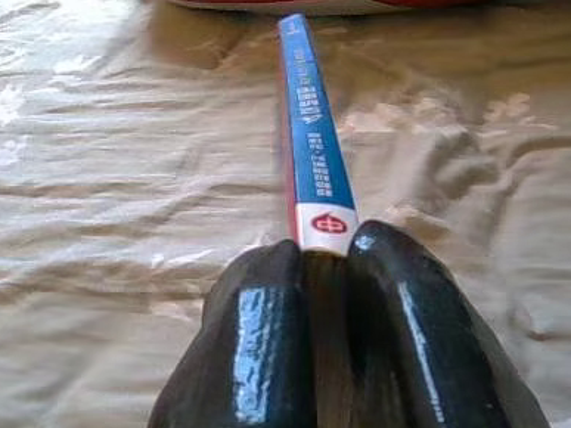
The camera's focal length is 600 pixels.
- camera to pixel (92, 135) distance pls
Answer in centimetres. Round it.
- Roughly 61 cm from the viewpoint.
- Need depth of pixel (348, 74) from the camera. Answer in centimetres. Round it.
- I'd say 62 cm.
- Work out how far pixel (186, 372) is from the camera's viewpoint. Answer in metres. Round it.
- About 0.07 m from the camera.
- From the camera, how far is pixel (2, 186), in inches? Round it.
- Estimated at 22 in.
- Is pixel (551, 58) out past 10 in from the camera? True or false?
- true
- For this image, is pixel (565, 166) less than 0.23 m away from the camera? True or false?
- false
